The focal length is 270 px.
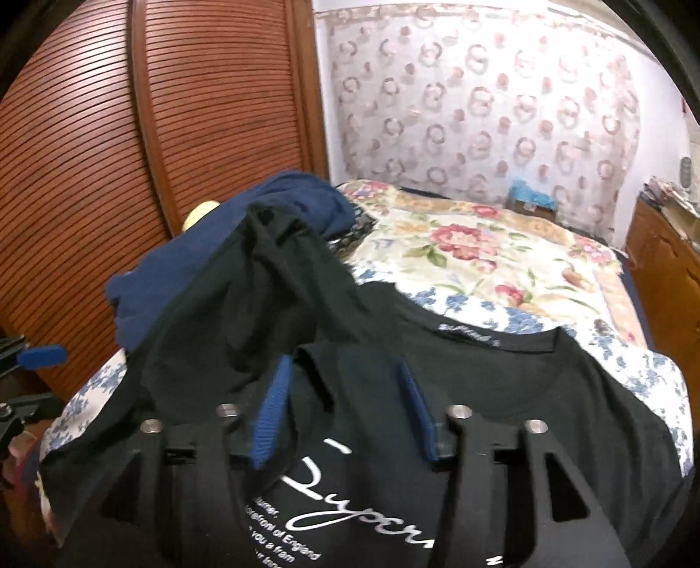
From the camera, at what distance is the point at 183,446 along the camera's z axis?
0.058 m

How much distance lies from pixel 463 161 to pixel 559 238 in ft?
3.286

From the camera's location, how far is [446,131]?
1.527 meters

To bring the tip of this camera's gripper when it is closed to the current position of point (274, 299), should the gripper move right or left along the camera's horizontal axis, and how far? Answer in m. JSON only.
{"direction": "left", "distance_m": 0.051}

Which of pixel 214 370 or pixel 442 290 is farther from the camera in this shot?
pixel 442 290

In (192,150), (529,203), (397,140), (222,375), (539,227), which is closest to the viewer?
(222,375)

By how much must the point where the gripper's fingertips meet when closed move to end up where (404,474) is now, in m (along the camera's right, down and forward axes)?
(0.038, 0.082, 0.011)

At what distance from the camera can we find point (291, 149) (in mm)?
1063

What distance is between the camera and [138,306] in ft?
0.620

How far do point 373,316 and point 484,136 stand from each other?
5.975 feet

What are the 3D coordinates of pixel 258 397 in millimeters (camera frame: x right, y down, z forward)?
(-29, 37, 84)

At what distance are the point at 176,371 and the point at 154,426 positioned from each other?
0.411 feet

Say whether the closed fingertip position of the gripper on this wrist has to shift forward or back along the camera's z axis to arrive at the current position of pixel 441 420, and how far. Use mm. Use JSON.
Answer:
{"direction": "back", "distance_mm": 58}

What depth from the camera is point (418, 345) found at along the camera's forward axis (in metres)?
0.223

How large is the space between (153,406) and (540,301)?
0.845m

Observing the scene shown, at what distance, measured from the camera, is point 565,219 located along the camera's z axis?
53.38 inches

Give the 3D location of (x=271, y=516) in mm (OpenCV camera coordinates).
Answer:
(-45, 143, 121)

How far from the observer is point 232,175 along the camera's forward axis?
2.797ft

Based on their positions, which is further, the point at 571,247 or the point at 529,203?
the point at 529,203

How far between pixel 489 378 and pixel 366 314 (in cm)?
12.4

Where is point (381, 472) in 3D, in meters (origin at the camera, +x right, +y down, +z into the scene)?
(0.025, 0.117, 0.143)

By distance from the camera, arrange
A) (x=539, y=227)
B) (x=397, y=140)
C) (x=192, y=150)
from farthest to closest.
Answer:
(x=397, y=140), (x=539, y=227), (x=192, y=150)

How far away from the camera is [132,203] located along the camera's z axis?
0.596 m

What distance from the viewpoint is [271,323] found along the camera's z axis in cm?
19.2

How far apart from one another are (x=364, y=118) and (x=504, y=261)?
160.9 cm

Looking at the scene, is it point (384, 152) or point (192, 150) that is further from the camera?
point (384, 152)

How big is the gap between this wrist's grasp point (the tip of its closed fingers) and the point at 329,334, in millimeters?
94
